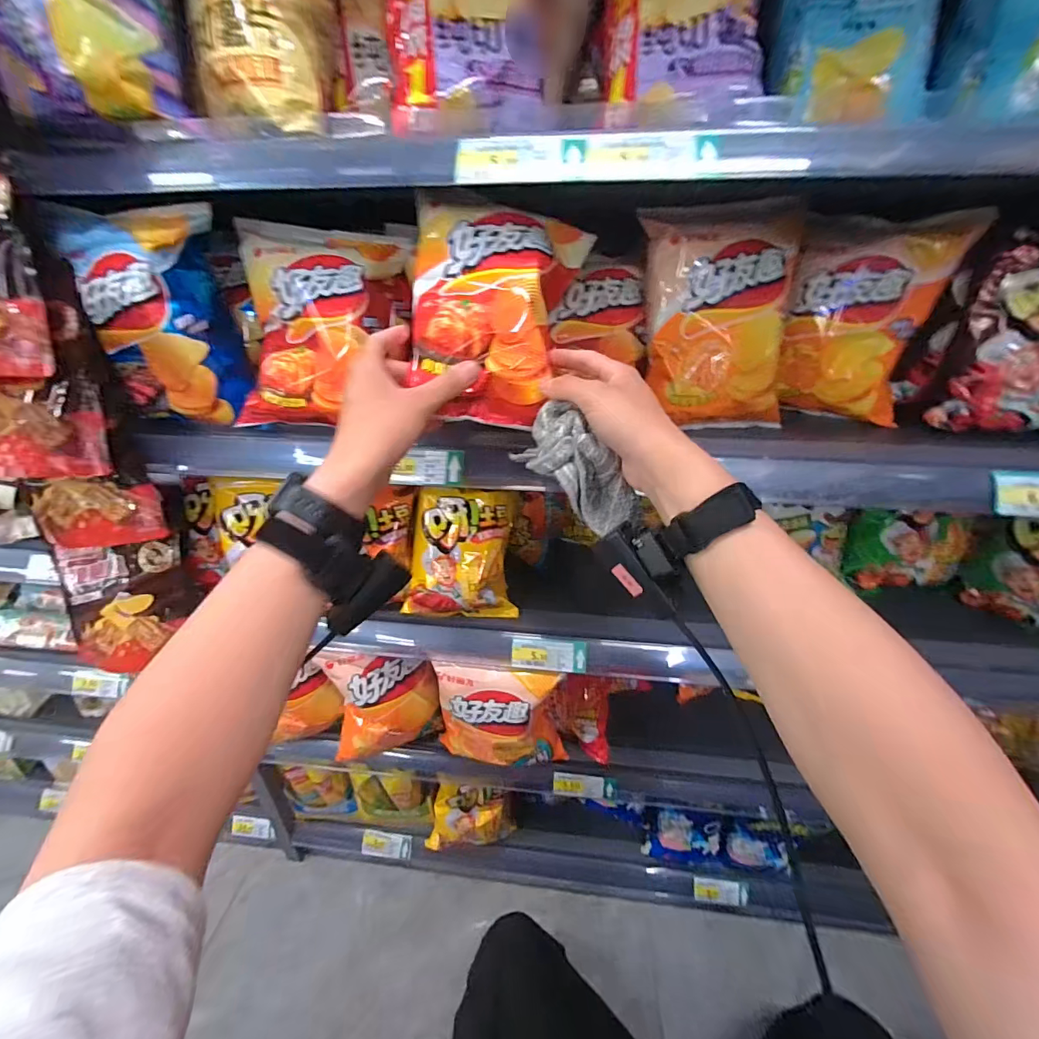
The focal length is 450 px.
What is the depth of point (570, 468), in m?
0.347
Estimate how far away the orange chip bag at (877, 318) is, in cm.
49.8
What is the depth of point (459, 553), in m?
0.556
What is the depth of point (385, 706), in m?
0.644
